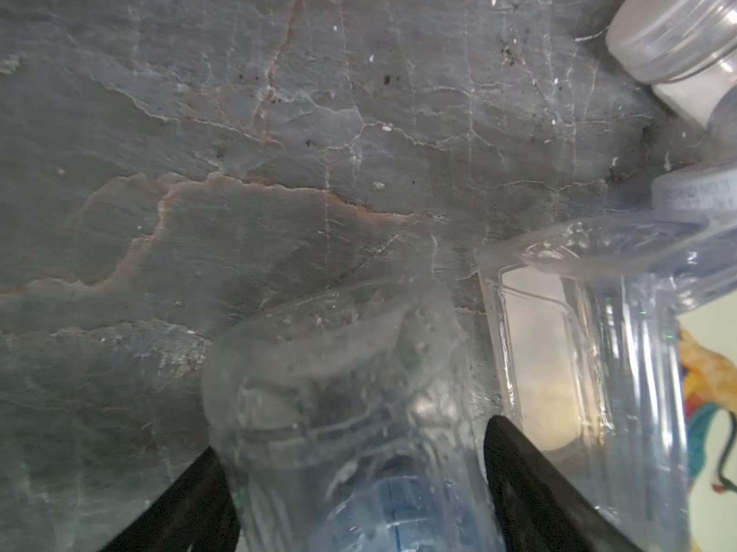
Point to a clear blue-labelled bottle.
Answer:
[333,384]

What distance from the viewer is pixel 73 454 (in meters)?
0.103

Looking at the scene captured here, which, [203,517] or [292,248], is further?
[292,248]

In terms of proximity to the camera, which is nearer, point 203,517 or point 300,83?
point 203,517

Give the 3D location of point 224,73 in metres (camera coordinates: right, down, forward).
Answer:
(-0.046, -0.060, 0.098)

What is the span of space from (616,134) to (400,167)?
0.096 metres

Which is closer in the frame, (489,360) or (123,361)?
(123,361)

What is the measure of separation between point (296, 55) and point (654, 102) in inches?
5.89

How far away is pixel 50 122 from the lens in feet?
0.298

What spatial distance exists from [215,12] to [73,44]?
0.135 feet

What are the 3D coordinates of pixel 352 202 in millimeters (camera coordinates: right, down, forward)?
(-5, -24, 111)

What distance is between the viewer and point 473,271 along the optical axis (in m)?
0.124

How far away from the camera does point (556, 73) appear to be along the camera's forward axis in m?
0.121

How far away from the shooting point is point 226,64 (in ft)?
0.322

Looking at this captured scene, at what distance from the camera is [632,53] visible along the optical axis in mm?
103

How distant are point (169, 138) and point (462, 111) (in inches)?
3.94

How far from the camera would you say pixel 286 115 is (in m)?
0.103

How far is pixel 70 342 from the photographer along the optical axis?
99mm
